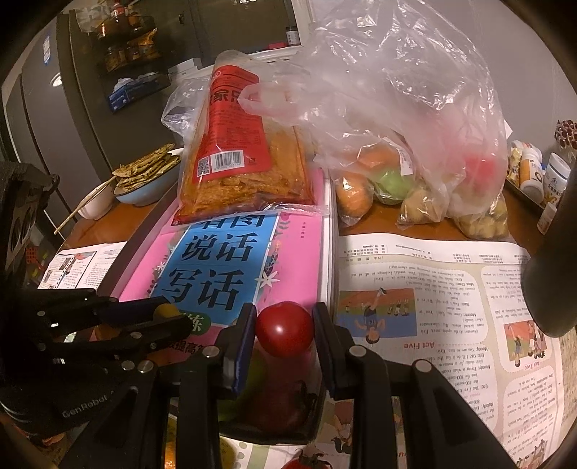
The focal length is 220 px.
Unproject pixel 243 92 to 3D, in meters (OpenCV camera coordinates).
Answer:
(-0.047, -0.176, 0.196)

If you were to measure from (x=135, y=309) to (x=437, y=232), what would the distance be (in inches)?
11.31

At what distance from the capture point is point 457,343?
0.386 feet

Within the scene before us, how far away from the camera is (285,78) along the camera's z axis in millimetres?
193

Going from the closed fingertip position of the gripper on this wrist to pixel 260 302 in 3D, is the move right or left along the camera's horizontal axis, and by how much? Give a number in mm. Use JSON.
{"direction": "left", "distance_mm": 21}

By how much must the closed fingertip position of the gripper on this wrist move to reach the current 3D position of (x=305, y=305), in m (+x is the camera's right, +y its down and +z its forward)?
(0.013, 0.002, 0.030)

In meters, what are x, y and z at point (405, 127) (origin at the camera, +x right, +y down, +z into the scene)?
(0.104, -0.110, 0.152)

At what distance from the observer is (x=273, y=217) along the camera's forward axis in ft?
0.798

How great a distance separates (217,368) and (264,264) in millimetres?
126

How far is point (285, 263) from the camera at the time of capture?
19.0 cm

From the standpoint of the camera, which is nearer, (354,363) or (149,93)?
(354,363)

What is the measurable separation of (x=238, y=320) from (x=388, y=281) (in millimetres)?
125

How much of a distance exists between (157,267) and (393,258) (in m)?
0.240

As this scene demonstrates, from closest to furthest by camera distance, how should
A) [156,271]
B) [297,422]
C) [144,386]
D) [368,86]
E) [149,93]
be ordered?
[144,386] → [297,422] → [368,86] → [156,271] → [149,93]

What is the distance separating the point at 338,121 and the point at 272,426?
23.9cm

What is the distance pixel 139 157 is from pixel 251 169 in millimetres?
1027

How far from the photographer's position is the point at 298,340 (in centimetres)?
10.1

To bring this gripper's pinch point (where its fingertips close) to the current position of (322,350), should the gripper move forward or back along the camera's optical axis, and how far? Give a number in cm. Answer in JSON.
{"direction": "back", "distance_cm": 4.3}

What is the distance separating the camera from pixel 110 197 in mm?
392

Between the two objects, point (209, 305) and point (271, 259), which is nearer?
point (209, 305)

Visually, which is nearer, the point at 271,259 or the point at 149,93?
the point at 271,259

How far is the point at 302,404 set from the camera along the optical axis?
86mm

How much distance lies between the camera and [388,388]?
0.056 m

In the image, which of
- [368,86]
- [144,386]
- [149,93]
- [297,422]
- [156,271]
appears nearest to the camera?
[144,386]

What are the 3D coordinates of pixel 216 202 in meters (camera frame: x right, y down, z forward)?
(-0.078, -0.056, 0.236)

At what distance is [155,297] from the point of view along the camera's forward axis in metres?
0.149

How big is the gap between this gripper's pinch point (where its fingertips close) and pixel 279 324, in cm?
2.7
